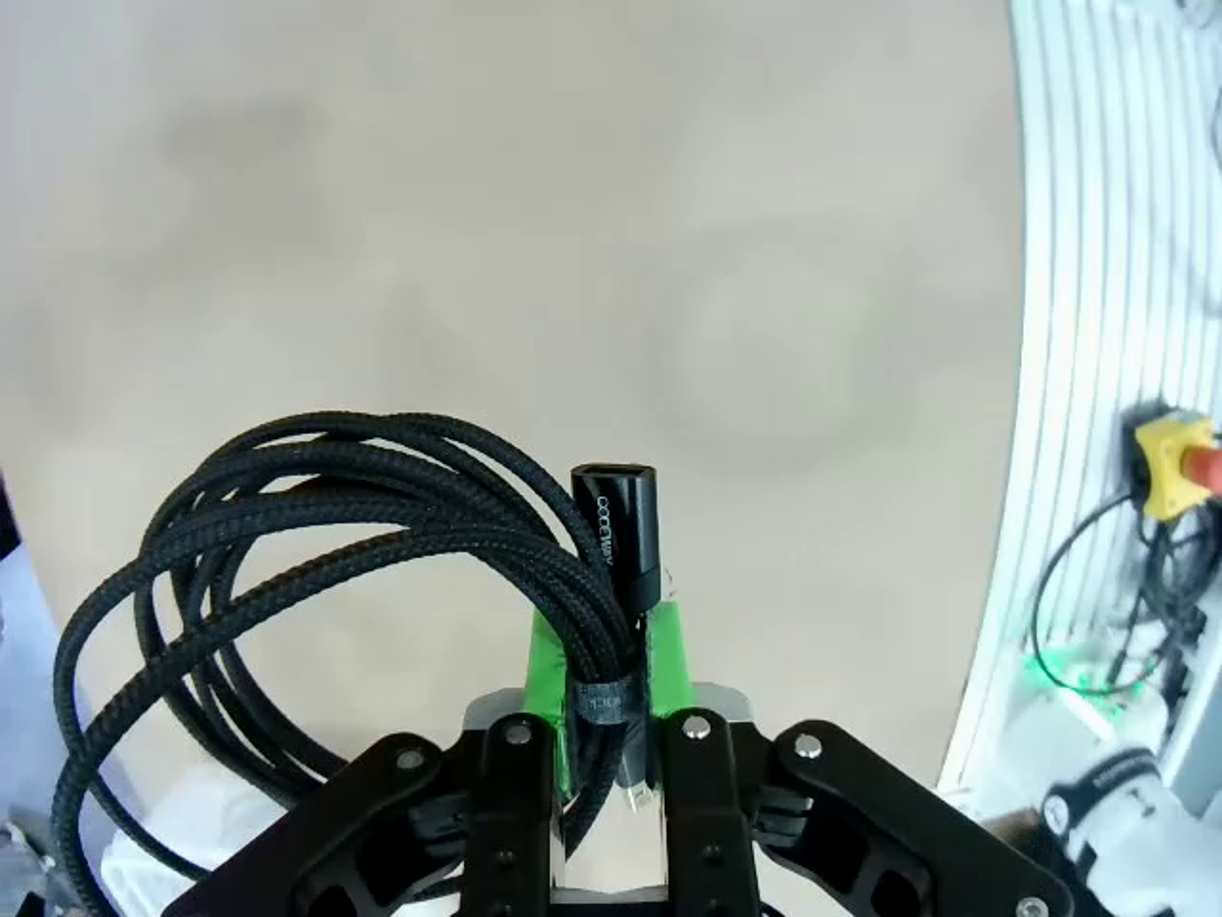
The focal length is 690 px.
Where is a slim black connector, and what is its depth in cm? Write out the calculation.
Location: (627, 530)
Edges: (613, 465), (619, 603)
Span in the image = √((619 - 613)² + (603 - 465)²) = 138 px
Actual span ≈ 2.8 cm
Distance from the camera = focal length × actual span / span in the image = 690 × 2.8 / 138 = 14.0 cm
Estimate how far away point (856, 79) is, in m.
0.268
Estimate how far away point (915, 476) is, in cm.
33.8
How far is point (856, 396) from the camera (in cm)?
32.2
